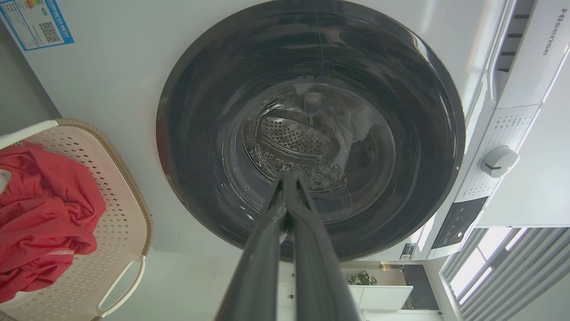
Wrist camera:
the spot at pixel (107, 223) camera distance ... 43.1 centimetres
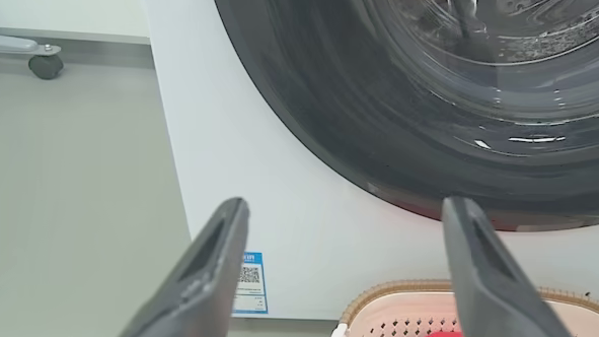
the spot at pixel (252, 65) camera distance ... 36.1 centimetres
